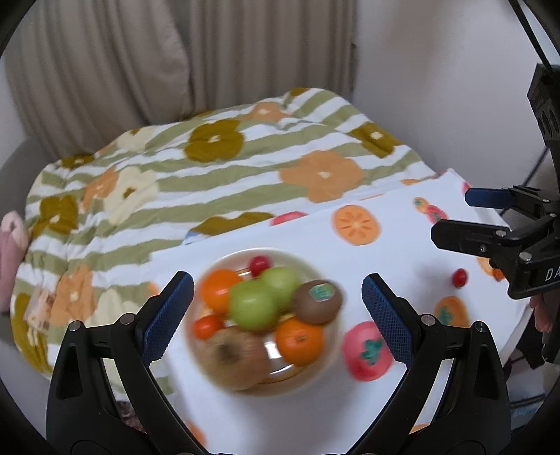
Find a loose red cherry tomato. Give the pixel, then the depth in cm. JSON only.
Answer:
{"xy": [459, 277], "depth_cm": 24.7}

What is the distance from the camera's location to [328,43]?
0.994 m

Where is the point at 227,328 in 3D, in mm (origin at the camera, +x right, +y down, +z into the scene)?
(-53, 117, 195)

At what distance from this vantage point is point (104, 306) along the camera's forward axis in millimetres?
408

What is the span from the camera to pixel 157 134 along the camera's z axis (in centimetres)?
86.2

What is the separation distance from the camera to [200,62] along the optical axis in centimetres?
81.8

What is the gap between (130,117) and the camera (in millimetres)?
869

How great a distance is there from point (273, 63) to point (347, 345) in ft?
4.276

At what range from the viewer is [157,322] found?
2.71 inches

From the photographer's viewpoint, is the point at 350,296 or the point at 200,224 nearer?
the point at 350,296

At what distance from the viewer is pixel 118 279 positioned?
0.472m

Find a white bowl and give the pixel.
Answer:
(304, 272)

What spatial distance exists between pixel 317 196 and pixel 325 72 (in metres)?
1.020

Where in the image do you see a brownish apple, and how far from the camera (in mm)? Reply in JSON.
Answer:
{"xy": [235, 357], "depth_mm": 167}

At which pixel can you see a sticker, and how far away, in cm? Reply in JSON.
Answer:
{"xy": [322, 291], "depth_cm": 20.6}

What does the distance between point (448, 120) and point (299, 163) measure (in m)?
0.733

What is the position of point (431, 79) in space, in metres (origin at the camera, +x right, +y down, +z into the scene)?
(0.702, -0.622, 0.660)

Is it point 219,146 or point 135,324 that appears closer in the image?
point 135,324

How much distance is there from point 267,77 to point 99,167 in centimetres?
105.5

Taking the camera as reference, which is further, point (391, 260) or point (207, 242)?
point (207, 242)

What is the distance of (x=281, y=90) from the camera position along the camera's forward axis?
3.814 feet
